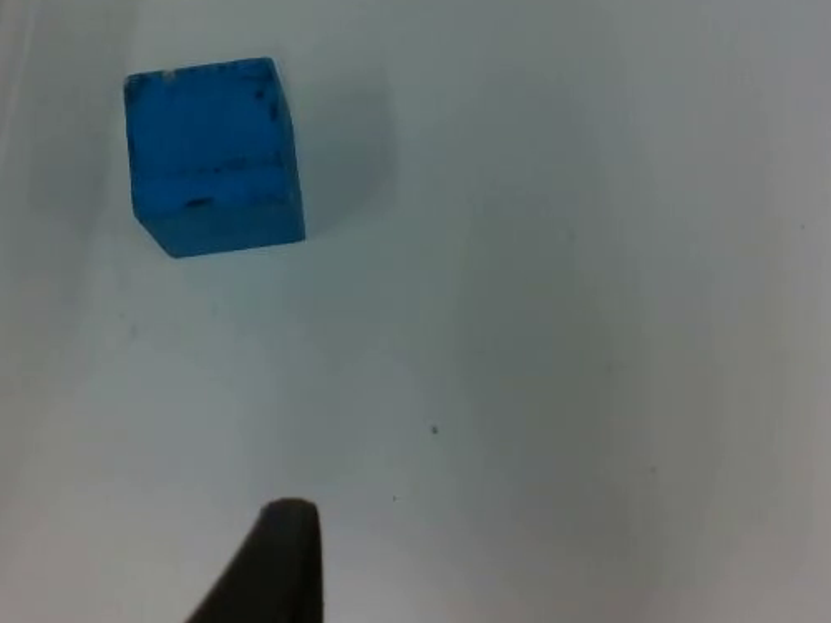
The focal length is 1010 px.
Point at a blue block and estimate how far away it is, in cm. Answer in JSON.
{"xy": [209, 128], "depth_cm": 32.1}
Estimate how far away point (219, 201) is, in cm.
31.5
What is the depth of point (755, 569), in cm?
33.2
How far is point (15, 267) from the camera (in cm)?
36.7
